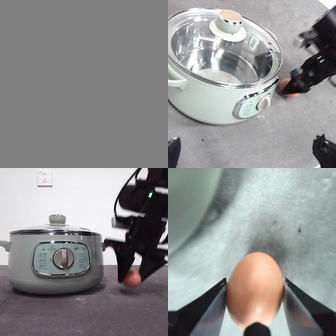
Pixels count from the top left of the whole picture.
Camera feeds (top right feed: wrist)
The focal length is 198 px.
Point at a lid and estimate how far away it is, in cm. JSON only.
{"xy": [193, 46], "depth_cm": 45.0}
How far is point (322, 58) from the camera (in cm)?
41.3
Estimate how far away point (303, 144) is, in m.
0.467
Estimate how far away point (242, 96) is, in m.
0.350
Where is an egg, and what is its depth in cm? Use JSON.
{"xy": [283, 84], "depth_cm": 53.0}
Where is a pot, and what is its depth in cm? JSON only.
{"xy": [205, 100], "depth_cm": 35.0}
